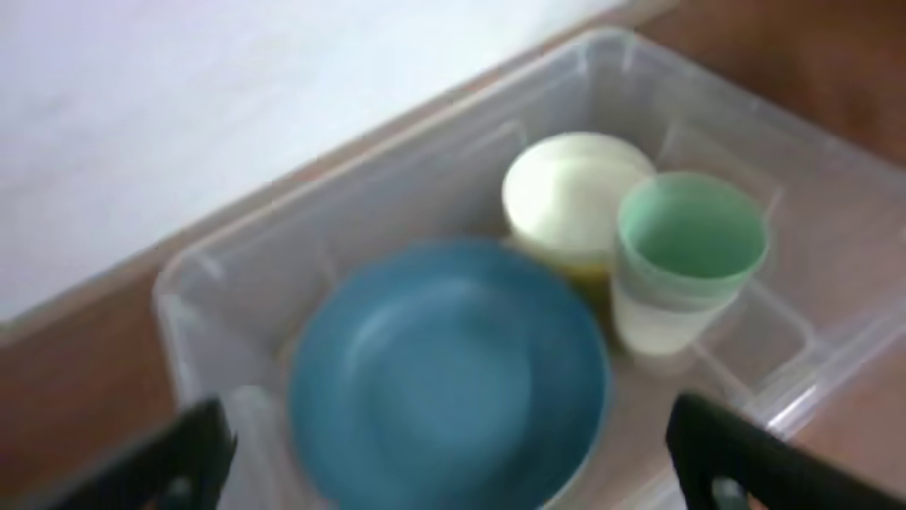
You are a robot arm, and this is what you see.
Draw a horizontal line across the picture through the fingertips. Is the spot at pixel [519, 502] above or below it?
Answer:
Below
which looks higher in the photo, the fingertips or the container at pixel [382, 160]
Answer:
The container at pixel [382, 160]
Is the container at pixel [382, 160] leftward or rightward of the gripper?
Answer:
Left
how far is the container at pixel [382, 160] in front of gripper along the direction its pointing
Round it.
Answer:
About 26 cm
